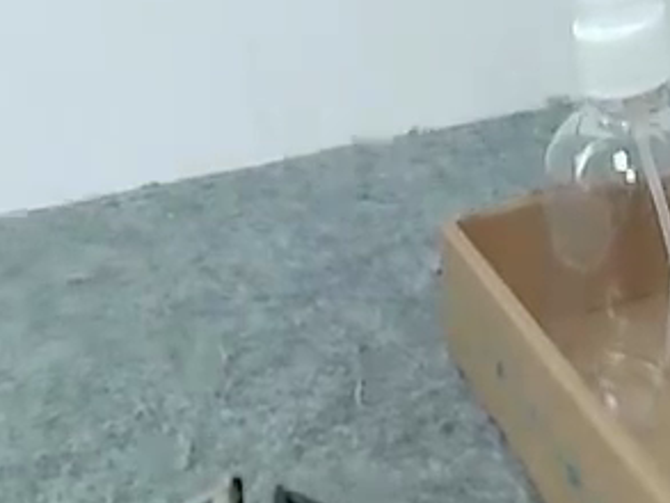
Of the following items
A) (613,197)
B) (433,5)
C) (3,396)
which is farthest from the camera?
(433,5)

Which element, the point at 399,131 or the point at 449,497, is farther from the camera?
the point at 399,131

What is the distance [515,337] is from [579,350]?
6.5cm

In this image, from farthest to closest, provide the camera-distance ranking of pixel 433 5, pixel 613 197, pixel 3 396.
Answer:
1. pixel 433 5
2. pixel 3 396
3. pixel 613 197

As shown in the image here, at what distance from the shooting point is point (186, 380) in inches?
14.04

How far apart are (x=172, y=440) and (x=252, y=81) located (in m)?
0.19

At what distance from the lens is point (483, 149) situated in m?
0.48

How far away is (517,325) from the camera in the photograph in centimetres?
28.1

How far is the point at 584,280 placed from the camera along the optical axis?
1.138 feet

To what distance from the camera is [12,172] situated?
46.5 cm

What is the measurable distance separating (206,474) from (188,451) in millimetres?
13

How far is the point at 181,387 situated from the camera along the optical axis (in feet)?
1.16

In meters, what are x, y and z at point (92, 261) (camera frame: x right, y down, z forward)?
(-0.100, 0.004, 0.430)

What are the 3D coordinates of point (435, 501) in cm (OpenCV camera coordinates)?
(3.0, 7.4, 29.8)

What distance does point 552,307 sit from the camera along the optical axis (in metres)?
0.35

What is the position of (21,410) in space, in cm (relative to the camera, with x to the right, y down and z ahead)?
(-10.7, 5.4, 35.2)

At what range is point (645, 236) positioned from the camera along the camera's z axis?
28.4cm

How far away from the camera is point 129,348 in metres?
0.38

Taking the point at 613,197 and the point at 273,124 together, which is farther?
the point at 273,124

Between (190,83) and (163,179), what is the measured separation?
48 mm

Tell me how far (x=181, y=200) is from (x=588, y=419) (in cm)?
26.2

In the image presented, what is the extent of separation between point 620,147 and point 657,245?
3.9cm

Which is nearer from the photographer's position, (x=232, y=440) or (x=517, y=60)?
(x=232, y=440)
